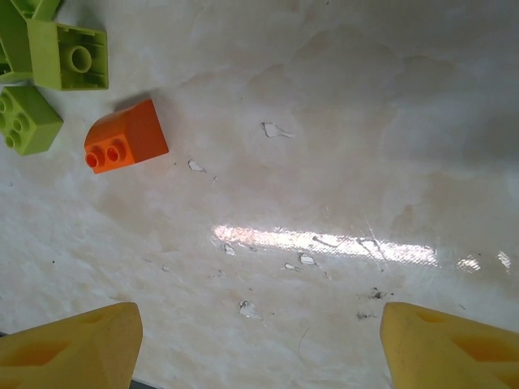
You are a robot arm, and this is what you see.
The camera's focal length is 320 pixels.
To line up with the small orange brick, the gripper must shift left.
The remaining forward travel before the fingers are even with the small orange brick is 0.088 metres.
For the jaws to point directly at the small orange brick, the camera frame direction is up.
